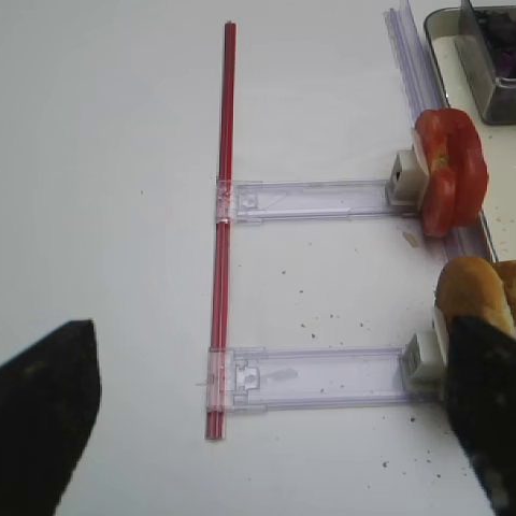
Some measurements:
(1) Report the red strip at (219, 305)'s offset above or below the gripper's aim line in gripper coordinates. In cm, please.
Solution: 10.7 cm down
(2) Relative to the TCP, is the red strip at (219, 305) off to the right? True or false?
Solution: false
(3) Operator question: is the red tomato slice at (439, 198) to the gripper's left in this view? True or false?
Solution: false
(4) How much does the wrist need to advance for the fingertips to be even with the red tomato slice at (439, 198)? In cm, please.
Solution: 22.3 cm
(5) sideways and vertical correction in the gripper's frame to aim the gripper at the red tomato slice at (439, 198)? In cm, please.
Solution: 11.1 cm right and 3.4 cm down
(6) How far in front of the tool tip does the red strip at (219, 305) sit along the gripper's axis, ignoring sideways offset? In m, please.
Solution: 0.215 m
